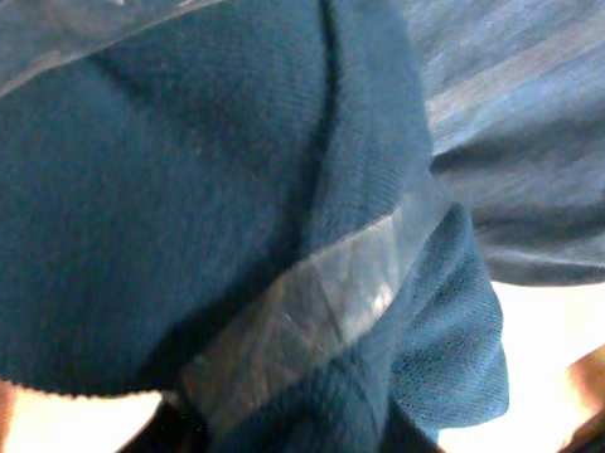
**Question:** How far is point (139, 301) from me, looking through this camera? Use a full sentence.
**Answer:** Measured from the camera, point (139, 301) is 78 millimetres away.

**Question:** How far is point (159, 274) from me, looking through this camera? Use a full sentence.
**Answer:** Measured from the camera, point (159, 274) is 79 millimetres away.

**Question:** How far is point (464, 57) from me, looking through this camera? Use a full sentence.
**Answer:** Measured from the camera, point (464, 57) is 189 millimetres away.

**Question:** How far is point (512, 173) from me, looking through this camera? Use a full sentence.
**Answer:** Measured from the camera, point (512, 173) is 203 millimetres away.

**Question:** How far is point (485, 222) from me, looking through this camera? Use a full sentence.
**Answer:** Measured from the camera, point (485, 222) is 209 millimetres away.

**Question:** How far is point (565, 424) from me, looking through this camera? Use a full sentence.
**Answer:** Measured from the camera, point (565, 424) is 398 millimetres away.

